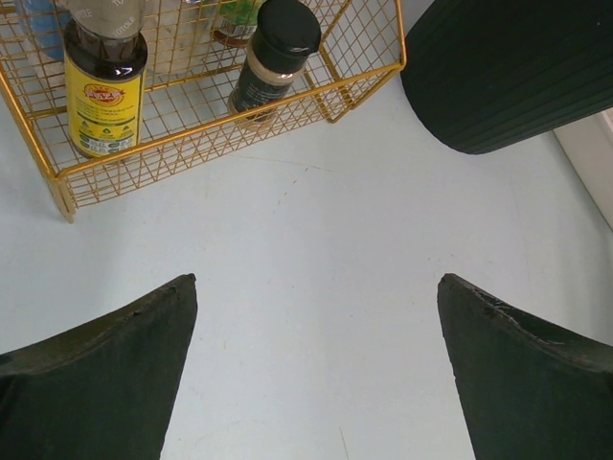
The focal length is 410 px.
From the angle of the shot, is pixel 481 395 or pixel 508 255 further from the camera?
pixel 508 255

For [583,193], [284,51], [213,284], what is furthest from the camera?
[583,193]

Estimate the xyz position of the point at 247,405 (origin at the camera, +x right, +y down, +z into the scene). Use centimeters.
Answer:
(-4.7, 14.1, 33.2)

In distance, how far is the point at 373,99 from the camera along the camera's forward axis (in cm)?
45.0

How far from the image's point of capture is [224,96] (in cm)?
37.3

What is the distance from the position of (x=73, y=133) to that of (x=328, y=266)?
22.8cm

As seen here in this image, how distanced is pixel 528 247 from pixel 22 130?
51.8cm

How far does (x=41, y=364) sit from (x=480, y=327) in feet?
0.324

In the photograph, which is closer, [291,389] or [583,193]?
[291,389]

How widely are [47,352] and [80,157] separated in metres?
0.274

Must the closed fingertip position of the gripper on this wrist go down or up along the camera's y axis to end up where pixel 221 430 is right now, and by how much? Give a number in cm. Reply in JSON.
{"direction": "down", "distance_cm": 13.6}

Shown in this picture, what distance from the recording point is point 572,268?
0.532 meters

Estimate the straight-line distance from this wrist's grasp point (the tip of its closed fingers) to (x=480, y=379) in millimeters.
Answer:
63

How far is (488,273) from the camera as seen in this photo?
46.7 centimetres

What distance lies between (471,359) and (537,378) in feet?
0.118

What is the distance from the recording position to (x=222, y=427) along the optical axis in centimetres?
32.1

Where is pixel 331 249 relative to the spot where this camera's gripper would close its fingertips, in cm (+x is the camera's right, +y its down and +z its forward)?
(2.1, -0.1, 24.3)

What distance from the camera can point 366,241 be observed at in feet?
1.341

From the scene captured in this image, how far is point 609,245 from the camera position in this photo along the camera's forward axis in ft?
1.892

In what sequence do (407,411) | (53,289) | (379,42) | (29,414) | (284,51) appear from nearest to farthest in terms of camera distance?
(29,414) → (284,51) → (53,289) → (407,411) → (379,42)

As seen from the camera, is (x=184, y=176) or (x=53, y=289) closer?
(x=53, y=289)

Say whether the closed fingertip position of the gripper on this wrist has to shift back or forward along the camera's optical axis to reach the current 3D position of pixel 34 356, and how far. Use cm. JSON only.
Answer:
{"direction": "back", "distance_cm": 7.1}

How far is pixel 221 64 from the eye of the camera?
377 mm

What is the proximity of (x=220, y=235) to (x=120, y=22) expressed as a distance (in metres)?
0.200

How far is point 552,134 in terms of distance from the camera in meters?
0.571

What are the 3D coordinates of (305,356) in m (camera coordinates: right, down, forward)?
(-0.001, 0.111, 0.359)

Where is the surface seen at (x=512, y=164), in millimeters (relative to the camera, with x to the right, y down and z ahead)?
(269, -85, 525)
